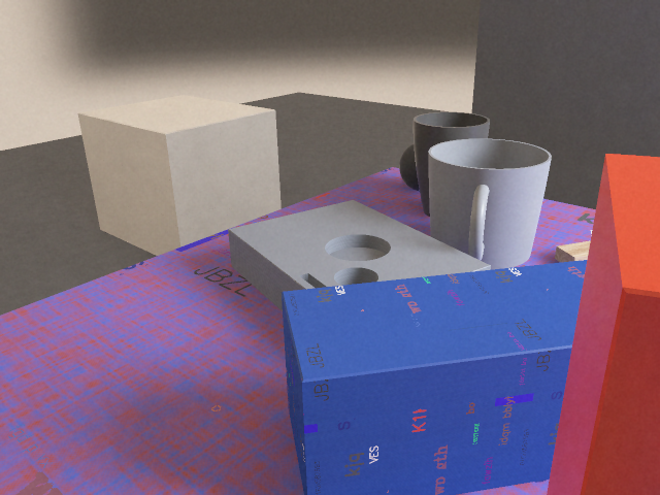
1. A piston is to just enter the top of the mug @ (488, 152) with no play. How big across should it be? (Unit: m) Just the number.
0.094
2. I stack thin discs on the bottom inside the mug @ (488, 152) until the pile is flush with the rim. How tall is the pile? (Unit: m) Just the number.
0.083
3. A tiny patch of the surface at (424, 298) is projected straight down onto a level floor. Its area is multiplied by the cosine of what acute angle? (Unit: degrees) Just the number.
0
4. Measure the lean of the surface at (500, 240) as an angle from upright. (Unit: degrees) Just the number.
5
